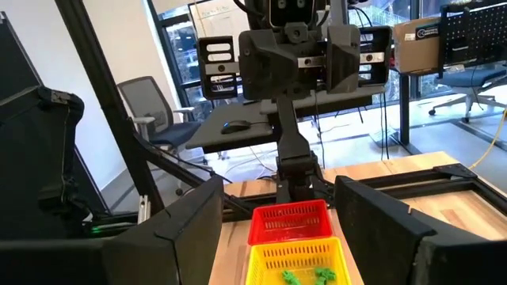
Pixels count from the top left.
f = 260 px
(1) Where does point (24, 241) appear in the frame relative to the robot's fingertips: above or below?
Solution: In the frame, point (24, 241) is below the robot's fingertips.
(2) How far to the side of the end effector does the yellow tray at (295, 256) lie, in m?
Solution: About 0.054 metres right, I think.
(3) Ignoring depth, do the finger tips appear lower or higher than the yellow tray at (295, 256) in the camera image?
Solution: In the camera image, the finger tips appear higher than the yellow tray at (295, 256).
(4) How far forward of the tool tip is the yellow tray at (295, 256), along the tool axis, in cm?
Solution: 25.5 centimetres in the pointing direction.
